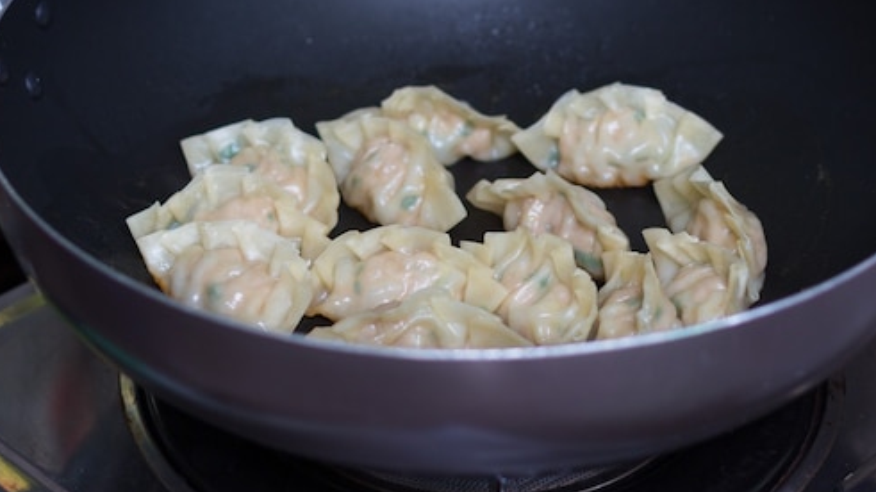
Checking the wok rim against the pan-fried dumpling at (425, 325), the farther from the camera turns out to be the pan-fried dumpling.
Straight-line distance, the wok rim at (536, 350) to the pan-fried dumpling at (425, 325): 13.9 centimetres.
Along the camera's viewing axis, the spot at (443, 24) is 90.7 centimetres out.
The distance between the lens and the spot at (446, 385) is 61.5 centimetres.
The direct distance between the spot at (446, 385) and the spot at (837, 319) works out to 11.6 centimetres.
